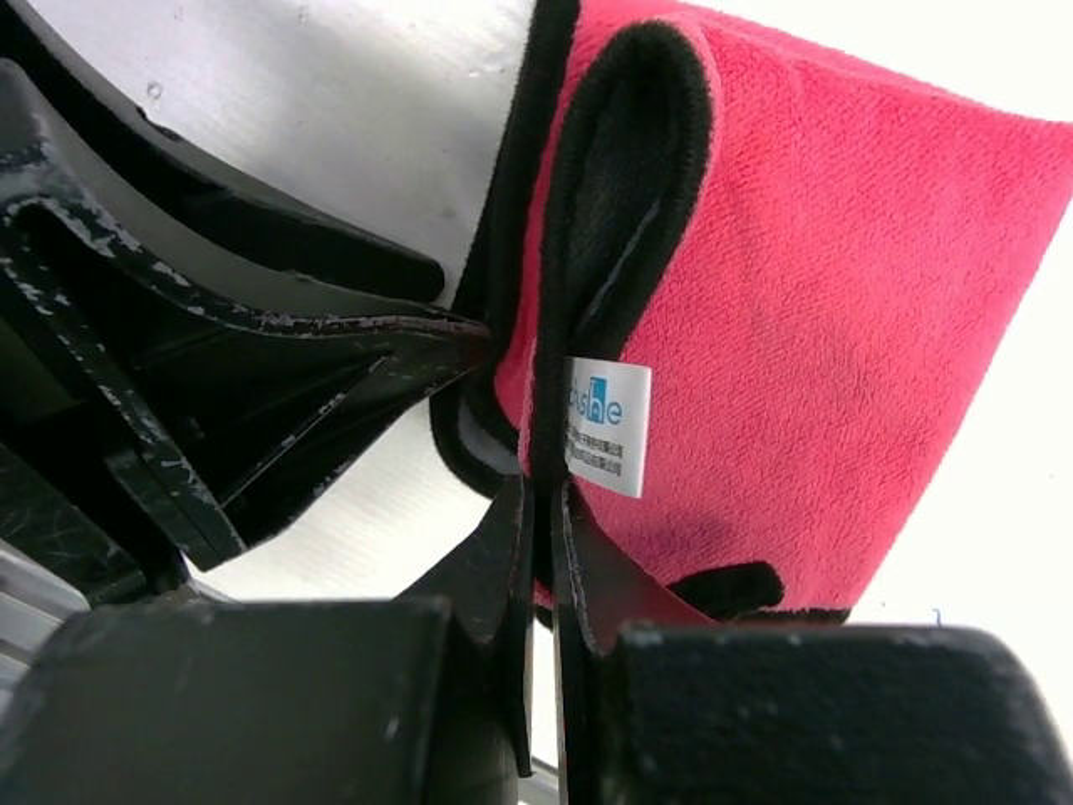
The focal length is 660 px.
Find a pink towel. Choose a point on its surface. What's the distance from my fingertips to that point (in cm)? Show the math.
Where the fingertips would meet: at (543, 492), depth ≈ 14.9 cm
Pink towel: at (777, 222), depth ≈ 14.6 cm
Forward = object depth − fingertip depth = 14.6 − 14.9 = -0.3 cm
Right of the fingertips ≈ 5.2 cm
Down from the fingertips ≈ -6.0 cm
Distance = √(forward² + right² + down²) = √((-0.3)² + 5.2² + (-6.0)²) = 7.9 cm
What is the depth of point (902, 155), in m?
0.147
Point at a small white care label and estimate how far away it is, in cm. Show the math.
Location: (609, 401)
Opposite edges: (603, 485), (610, 363)
Size in pixels = √((610 − 603)² + (485 − 363)²) = 122 px
True size ≈ 2.1 cm
Depth = focal length × true size ÷ size in pixels = 660 × 2.1 ÷ 122 = 11.4 cm
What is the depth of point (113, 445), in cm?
10.4
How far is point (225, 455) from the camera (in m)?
0.132
